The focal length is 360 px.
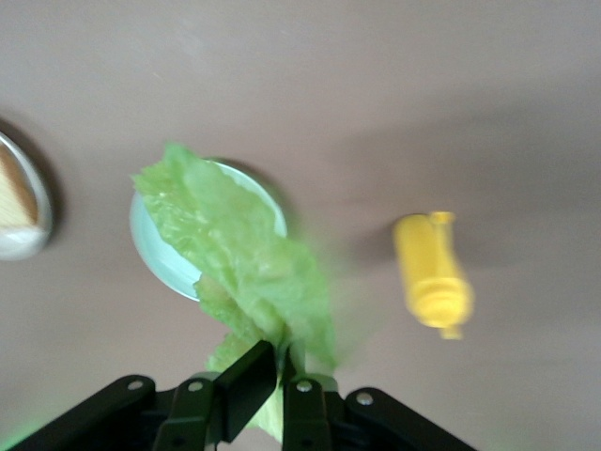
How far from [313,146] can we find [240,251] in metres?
0.299

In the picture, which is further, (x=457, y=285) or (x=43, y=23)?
(x=43, y=23)

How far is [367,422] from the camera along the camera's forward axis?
0.101 m

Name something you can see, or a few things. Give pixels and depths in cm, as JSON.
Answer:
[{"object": "leaf", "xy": [246, 258], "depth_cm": 12.6}]

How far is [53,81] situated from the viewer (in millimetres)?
417

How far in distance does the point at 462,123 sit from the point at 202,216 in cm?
33.5

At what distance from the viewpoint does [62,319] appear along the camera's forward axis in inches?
22.90

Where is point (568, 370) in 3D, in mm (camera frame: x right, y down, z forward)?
(357, 193, 484)

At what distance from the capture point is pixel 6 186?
45.5 centimetres

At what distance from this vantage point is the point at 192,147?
427mm

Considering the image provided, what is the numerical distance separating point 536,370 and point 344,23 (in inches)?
19.80

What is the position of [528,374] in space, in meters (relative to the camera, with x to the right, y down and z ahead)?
(0.311, 0.203, 0.496)

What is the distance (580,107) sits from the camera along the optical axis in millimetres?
352

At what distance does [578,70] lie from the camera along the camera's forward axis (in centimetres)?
34.0

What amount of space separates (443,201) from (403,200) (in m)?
0.045

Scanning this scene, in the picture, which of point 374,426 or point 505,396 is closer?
point 374,426

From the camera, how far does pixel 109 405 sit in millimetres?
97

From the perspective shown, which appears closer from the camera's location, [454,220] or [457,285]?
[457,285]
